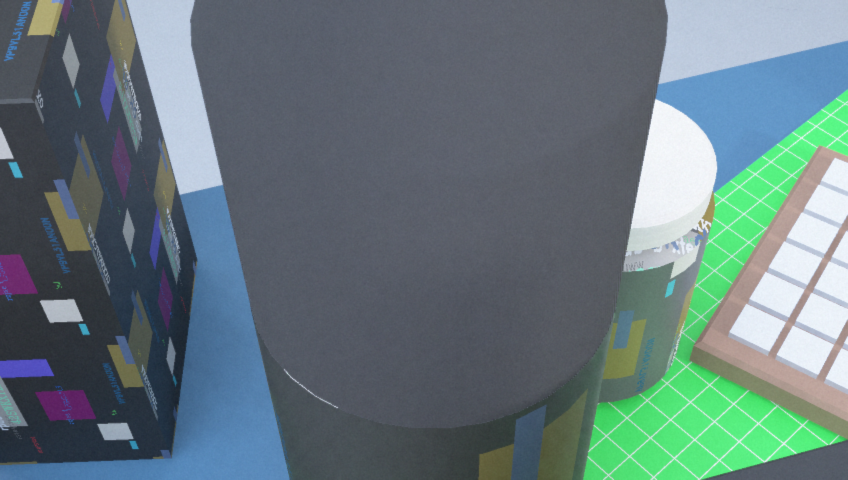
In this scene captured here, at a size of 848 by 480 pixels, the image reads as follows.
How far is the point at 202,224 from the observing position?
48.1cm

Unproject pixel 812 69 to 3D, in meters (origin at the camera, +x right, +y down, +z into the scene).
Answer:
(0.191, -0.084, 0.541)

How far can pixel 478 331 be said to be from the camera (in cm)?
20.9

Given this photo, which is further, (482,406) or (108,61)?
(108,61)

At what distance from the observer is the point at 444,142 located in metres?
0.173

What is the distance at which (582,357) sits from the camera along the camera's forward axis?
9.43 inches

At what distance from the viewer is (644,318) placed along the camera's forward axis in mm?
373

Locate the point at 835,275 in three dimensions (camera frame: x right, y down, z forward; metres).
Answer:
(0.163, 0.014, 0.434)

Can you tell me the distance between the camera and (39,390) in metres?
0.368

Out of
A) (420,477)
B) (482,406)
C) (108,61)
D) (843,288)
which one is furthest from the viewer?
(843,288)

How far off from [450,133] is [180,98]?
1.558 meters

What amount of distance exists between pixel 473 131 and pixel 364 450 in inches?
3.95

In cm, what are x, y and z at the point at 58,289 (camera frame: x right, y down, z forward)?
(-10.9, 1.5, 32.8)

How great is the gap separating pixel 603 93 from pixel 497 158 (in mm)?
22

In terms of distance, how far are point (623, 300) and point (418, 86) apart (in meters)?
0.209

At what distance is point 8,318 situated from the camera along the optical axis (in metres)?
0.338

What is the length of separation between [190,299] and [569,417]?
0.234 metres

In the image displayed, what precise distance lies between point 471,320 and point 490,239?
0.023 m

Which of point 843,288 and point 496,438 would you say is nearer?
point 496,438

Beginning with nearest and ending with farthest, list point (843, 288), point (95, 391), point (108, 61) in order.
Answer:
point (108, 61), point (95, 391), point (843, 288)

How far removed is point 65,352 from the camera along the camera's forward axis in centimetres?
35.2

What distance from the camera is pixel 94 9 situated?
327 mm

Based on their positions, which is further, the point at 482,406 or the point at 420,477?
the point at 420,477
